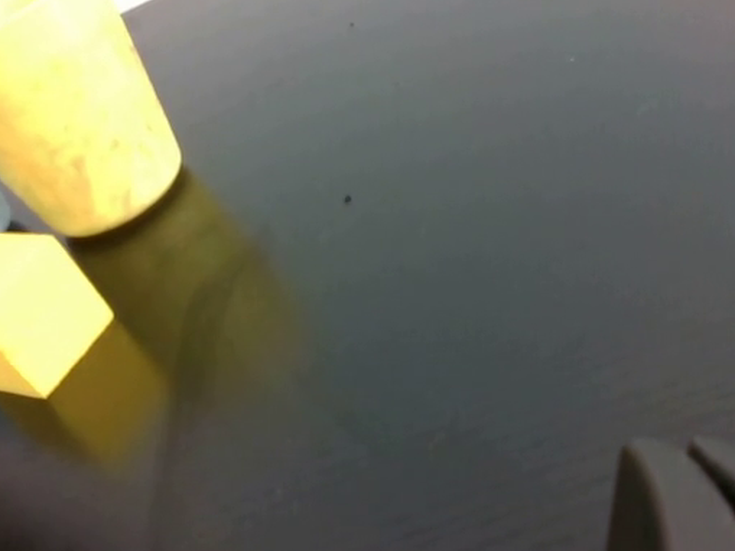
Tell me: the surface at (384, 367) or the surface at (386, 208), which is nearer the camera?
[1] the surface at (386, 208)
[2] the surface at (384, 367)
2
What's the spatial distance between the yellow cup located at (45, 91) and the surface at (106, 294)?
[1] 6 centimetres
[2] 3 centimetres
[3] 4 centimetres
1
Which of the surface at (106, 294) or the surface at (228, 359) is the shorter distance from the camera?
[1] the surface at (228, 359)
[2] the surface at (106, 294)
1
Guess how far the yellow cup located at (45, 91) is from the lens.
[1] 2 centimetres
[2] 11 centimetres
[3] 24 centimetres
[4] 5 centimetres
3
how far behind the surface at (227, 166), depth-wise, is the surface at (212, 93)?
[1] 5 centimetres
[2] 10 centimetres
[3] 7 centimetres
1
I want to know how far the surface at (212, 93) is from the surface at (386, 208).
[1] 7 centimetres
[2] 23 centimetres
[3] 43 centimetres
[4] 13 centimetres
4
